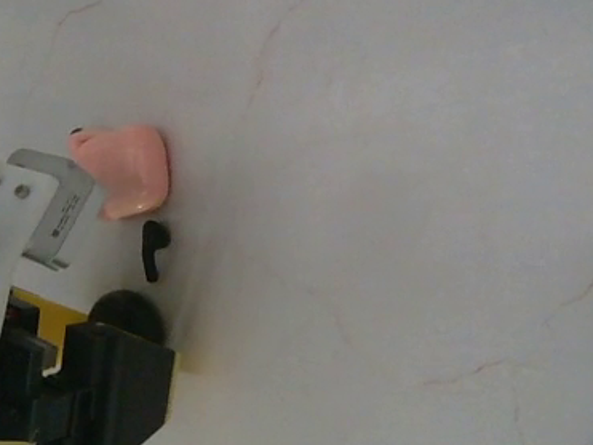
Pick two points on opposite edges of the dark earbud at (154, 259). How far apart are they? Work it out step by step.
Physical span ≈ 3.3 cm
Edge pixels: (153, 282), (157, 222)
Span in pixels = √((157 − 153)² + (282 − 222)²) = 60 px
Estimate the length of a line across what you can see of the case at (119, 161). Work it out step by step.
Physical span ≈ 4.5 cm
Edge pixels: (118, 129), (122, 218)
Span in pixels = √((122 − 118)² + (218 − 129)²) = 89 px
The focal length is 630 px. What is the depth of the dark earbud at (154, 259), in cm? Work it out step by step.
Depth = focal length × physical span ÷ span in pixels = 630 × 3.3 ÷ 60 = 34.6 cm
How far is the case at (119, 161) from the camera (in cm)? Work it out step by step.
Depth = focal length × physical span ÷ span in pixels = 630 × 4.5 ÷ 89 = 31.9 cm
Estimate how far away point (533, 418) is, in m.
0.222
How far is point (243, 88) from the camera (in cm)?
28.9
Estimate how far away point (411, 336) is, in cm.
24.7
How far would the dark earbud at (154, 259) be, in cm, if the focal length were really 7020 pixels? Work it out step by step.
Depth = focal length × physical span ÷ span in pixels = 7020 × 3.3 ÷ 60 = 386.1 cm
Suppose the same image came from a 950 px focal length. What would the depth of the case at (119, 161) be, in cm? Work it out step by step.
Depth = focal length × physical span ÷ span in pixels = 950 × 4.5 ÷ 89 = 48.0 cm
